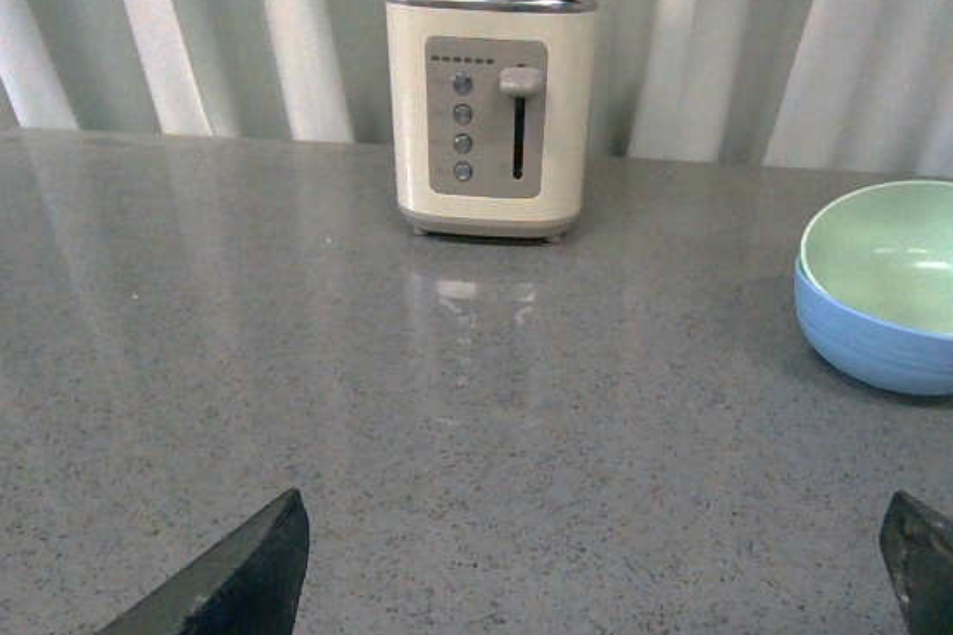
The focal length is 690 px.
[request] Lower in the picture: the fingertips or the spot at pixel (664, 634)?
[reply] The spot at pixel (664, 634) is lower in the picture.
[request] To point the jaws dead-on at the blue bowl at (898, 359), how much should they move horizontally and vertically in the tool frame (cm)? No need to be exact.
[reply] It's 18 cm right and 10 cm down in the gripper's frame.
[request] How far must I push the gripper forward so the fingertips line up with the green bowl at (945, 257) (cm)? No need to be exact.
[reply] That'd be 32 cm.
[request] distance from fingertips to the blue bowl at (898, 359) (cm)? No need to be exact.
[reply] Looks like 30 cm.
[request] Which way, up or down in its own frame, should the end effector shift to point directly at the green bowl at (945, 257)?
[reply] It's down.
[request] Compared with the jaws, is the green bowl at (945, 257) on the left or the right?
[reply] I'm going with right.
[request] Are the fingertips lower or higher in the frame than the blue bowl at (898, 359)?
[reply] In the frame, the fingertips appear lower than the blue bowl at (898, 359).
